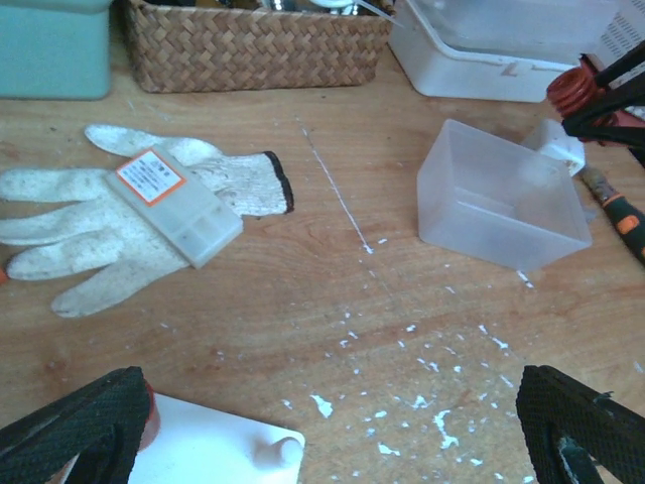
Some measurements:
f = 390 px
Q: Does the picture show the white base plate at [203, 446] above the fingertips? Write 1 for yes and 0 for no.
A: 0.
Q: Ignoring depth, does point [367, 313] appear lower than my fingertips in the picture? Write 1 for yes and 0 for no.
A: 0.
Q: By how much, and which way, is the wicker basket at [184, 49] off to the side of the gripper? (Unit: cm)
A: Roughly 13.0 cm to the left.
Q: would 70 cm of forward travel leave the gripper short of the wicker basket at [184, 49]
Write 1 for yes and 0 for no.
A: 0
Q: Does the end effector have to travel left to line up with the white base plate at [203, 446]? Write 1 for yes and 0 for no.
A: 1
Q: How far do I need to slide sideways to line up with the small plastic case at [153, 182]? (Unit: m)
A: That's 0.135 m to the left.
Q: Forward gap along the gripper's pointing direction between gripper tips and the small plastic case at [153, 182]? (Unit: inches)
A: About 8.4 in, forward only.
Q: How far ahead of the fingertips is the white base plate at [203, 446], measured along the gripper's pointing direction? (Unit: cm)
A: Approx. 8.1 cm.
